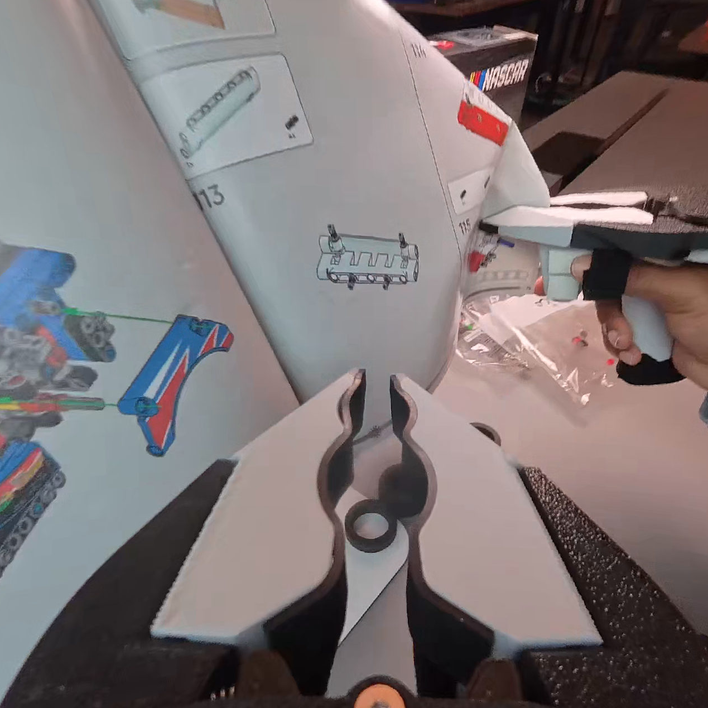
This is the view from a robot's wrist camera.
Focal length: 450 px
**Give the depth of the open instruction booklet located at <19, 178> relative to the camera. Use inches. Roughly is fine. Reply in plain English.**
Measured from the camera, the open instruction booklet located at <19, 178> is 5 in away.

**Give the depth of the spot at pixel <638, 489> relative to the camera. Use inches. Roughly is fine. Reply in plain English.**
Measured from the camera, the spot at pixel <638, 489> is 15 in away.

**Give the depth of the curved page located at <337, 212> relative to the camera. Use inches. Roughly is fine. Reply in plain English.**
Measured from the camera, the curved page located at <337, 212> is 8 in away.

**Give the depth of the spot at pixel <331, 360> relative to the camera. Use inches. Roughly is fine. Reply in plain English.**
Measured from the camera, the spot at pixel <331, 360> is 8 in away.

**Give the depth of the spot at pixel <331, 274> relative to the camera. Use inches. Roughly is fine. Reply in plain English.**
Measured from the camera, the spot at pixel <331, 274> is 8 in away.

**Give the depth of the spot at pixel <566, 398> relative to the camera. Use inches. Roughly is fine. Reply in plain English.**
Measured from the camera, the spot at pixel <566, 398> is 18 in away.

